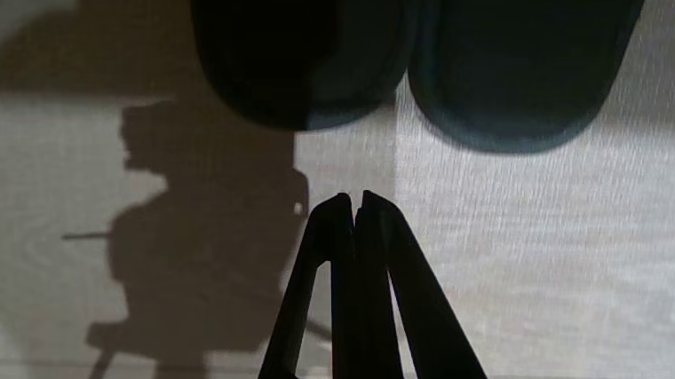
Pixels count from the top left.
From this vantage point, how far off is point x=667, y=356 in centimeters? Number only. 27.1
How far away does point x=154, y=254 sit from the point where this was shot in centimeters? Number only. 24.3
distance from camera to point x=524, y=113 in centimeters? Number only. 22.4
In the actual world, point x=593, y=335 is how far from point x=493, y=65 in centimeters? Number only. 13.5
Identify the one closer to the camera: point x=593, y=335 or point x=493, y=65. point x=493, y=65
